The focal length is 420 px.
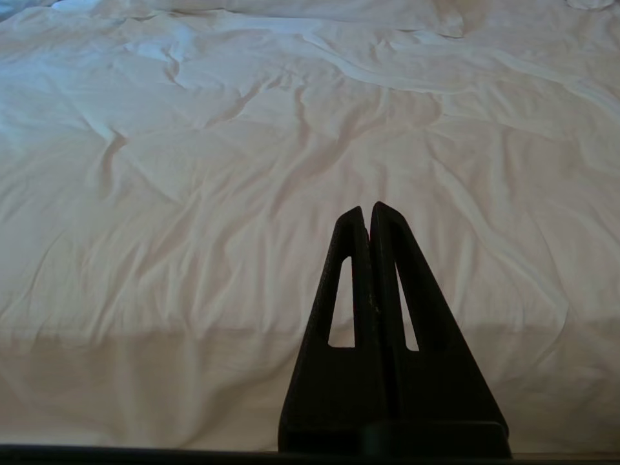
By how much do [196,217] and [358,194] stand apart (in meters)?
0.177

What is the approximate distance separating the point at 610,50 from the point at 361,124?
1.740 feet

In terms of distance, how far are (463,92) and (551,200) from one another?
10.82 inches

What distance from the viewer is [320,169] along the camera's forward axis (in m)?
0.500

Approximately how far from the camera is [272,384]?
0.408 meters

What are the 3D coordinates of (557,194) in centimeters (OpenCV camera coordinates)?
(27.2, -4.3, 44.4)

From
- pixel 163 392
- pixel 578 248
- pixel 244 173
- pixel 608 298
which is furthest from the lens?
pixel 244 173

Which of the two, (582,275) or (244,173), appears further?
(244,173)

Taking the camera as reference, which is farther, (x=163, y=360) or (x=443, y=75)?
(x=443, y=75)

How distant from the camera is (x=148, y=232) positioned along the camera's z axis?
1.448ft

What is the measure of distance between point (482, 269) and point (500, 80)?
418 mm

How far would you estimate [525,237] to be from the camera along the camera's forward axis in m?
0.403

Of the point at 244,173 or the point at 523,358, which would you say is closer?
the point at 523,358

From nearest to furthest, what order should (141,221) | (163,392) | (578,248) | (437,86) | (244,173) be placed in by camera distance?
(578,248), (163,392), (141,221), (244,173), (437,86)

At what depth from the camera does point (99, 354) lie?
1.321 feet

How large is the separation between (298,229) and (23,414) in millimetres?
363

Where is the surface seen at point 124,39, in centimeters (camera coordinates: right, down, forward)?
(-39.1, -40.9, 90.0)

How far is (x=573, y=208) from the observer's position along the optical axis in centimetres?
42.2

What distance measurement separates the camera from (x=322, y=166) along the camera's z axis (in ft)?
1.657

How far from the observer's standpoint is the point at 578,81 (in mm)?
641

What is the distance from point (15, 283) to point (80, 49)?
63.6 centimetres

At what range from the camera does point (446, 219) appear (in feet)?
1.394

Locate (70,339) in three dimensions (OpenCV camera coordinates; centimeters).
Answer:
(-22.3, 10.0, 39.7)
